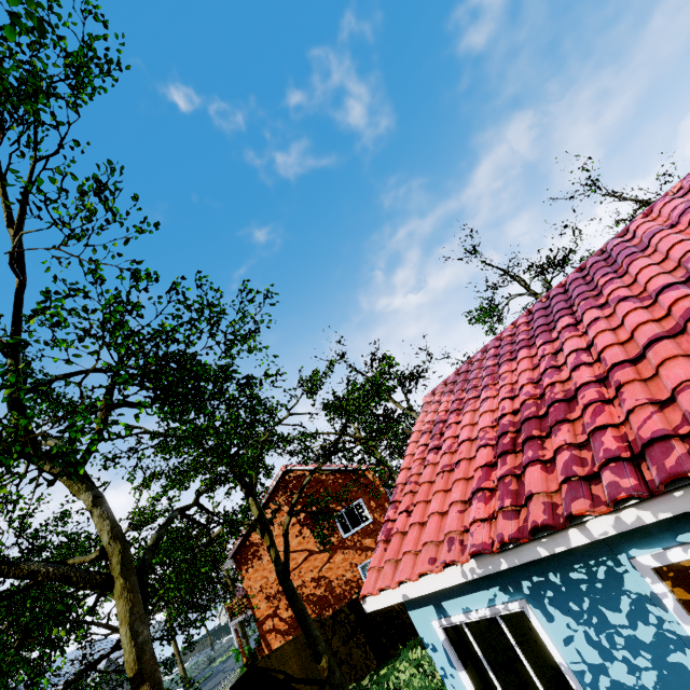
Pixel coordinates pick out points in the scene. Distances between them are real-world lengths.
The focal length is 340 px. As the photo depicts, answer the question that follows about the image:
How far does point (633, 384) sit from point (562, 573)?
261cm

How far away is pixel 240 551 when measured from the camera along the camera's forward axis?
21.1 metres

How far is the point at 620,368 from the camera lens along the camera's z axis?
4645mm

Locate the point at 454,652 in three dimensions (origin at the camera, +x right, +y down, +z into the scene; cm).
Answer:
(184, 517, 579)

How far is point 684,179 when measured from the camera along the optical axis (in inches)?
268

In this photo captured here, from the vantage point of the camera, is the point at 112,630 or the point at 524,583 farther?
the point at 112,630

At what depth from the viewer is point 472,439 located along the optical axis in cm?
687

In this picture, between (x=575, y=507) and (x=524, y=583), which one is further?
(x=524, y=583)

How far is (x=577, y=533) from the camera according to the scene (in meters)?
3.80

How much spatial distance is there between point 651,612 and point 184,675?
49.1 meters

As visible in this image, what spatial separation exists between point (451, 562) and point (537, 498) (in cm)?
156

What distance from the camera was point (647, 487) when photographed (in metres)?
3.36

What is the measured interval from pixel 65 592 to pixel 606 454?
1936 centimetres

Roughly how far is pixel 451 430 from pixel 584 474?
3811 mm

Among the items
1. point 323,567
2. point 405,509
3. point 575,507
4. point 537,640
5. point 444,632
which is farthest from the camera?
point 323,567

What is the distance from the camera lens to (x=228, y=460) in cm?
1302

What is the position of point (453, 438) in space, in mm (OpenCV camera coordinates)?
(2382, 2051, 7586)

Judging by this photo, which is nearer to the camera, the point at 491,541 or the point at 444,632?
the point at 491,541

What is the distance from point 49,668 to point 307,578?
14.1 meters

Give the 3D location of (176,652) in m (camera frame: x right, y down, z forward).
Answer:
(-17.94, 32.73, 36.69)

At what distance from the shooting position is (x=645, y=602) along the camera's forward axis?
3.92 metres

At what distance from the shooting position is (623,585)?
13.3 feet

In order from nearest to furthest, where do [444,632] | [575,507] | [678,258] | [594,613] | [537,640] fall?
[575,507] < [594,613] < [537,640] < [678,258] < [444,632]
